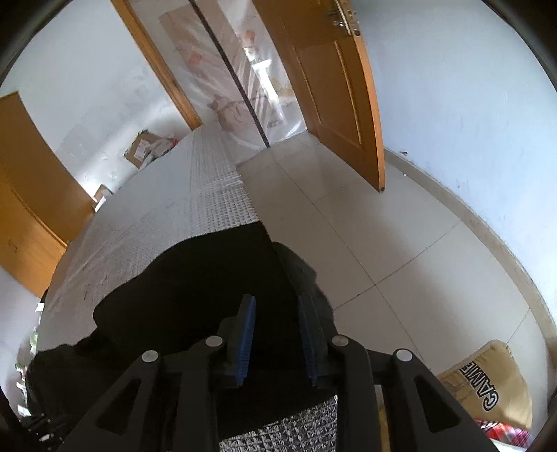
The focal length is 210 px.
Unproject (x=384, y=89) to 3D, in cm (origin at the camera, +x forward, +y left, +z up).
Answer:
(75.7, -54.1, 77.0)

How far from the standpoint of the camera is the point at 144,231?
251 millimetres

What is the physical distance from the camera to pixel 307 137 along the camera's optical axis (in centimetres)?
165.0

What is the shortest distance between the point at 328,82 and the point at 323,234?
82.4 centimetres

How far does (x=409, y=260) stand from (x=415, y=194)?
41.1cm

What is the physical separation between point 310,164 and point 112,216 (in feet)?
4.17

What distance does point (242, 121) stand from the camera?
1.53 metres

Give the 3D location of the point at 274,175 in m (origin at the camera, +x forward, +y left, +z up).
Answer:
(1.464, 0.013, 0.481)

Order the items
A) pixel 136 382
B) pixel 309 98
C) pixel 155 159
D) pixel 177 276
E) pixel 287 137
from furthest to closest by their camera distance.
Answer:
1. pixel 287 137
2. pixel 309 98
3. pixel 155 159
4. pixel 177 276
5. pixel 136 382

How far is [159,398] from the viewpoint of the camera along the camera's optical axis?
0.156ft

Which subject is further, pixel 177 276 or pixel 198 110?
pixel 198 110

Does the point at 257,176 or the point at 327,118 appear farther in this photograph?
the point at 257,176

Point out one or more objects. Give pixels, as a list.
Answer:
- bag [487, 386]

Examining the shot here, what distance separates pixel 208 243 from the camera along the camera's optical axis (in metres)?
0.17

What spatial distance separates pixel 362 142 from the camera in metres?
0.93

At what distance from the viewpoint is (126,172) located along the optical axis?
1182mm

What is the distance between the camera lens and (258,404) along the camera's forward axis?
0.09 m

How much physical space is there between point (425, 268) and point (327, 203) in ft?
2.02
